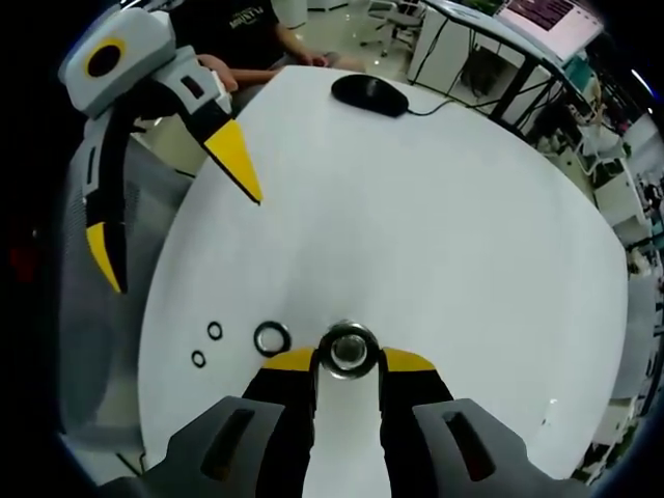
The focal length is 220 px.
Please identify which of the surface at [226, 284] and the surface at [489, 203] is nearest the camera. surface at [226, 284]
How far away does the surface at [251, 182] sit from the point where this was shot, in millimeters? 105
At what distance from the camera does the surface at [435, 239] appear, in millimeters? 207
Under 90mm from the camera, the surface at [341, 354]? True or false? False.
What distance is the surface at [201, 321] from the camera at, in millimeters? 180
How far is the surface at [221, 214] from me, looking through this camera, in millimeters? 208
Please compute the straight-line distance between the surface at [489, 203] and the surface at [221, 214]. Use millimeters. 310
